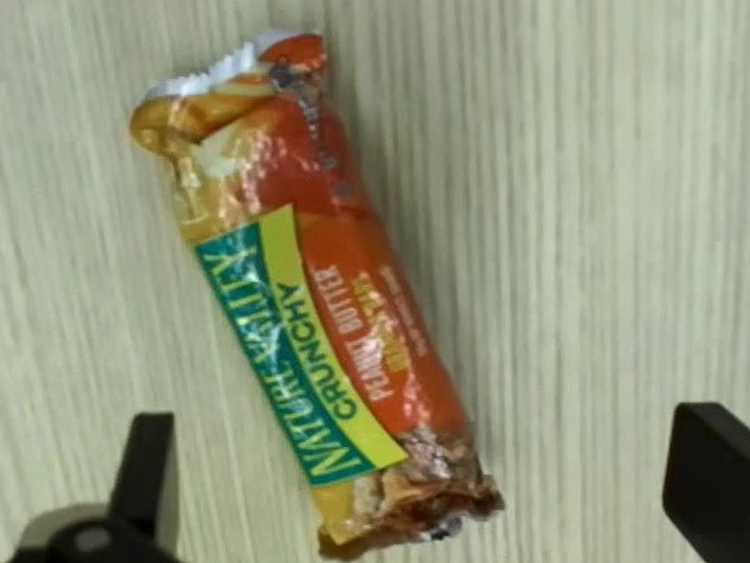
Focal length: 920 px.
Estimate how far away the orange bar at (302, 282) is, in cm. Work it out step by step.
Real size: about 12.2 cm
Opposite edges: (217, 61), (403, 543)
Size in pixels = sqrt((403 - 217)^2 + (543 - 61)^2) = 517 px
Depth = focal length * real size / size in pixels = 920 * 12.2 / 517 = 21.7 cm
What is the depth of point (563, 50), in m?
0.205
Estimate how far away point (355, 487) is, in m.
0.219
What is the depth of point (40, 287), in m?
0.233
